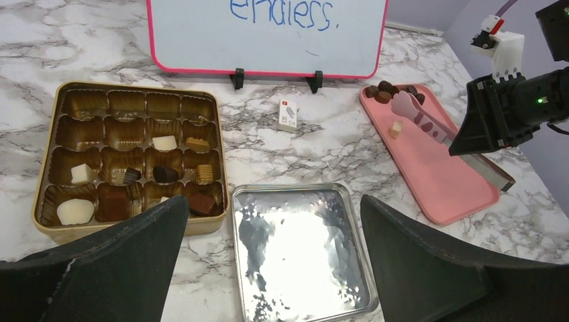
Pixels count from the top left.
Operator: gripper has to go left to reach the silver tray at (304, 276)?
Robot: nope
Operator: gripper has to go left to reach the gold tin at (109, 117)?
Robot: yep
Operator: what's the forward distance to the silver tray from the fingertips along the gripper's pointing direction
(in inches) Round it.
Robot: 2
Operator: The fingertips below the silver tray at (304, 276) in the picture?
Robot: nope
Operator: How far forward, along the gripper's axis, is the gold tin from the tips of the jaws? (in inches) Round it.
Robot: 7
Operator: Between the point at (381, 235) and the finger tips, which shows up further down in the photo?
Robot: the point at (381, 235)
